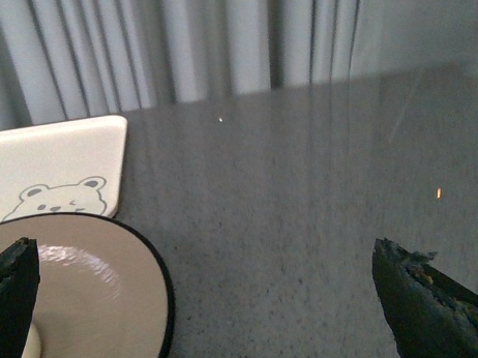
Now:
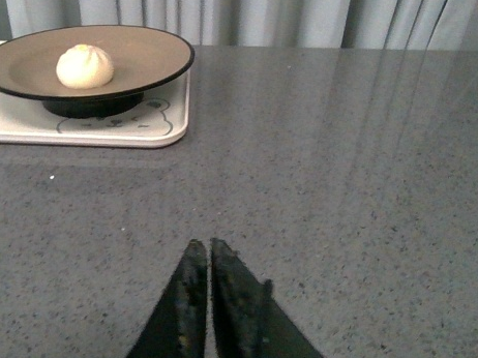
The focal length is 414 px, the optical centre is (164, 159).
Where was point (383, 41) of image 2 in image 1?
[308, 75]
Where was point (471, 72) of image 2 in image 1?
[387, 94]
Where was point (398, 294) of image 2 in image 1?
[299, 349]
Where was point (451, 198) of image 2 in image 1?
[357, 236]
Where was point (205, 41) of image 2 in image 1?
[144, 104]
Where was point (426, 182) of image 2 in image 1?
[336, 223]
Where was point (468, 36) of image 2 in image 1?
[385, 57]
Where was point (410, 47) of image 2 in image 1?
[334, 76]
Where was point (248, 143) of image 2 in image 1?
[176, 209]
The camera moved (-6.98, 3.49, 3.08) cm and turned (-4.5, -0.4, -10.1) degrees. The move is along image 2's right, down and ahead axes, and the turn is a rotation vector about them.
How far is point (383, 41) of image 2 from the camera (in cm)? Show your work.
Match in image 1: (308, 75)
Lens distortion: small
With the camera's turn undone = (308, 75) rotated by (4.5, 0.4, 10.1) degrees = (329, 68)
Disparity in x = 329 - 383 = -54 px
Pixels from centre = 329 - 164 = 165 px
Depth = (focal length * move right - pixels from centre * move ahead) / disparity = (414 * (-6.98) - 165 * 3.08) / (-54) = (-2889.72 - 508.2) / (-54) = -3397.92 / (-54) = 62.9 cm
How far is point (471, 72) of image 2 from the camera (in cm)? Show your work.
Match in image 1: (387, 94)
Lens distortion: small
With the camera's turn undone = (387, 94) rotated by (4.5, 0.4, 10.1) degrees = (404, 101)
Disparity in x = 404 - 471 = -67 px
Pixels from centre = 404 - 164 = 240 px
Depth = (focal length * move right - pixels from centre * move ahead) / disparity = (414 * (-6.98) - 240 * 3.08) / (-67) = (-2889.72 - 739.2) / (-67) = -3628.92 / (-67) = 54.2 cm
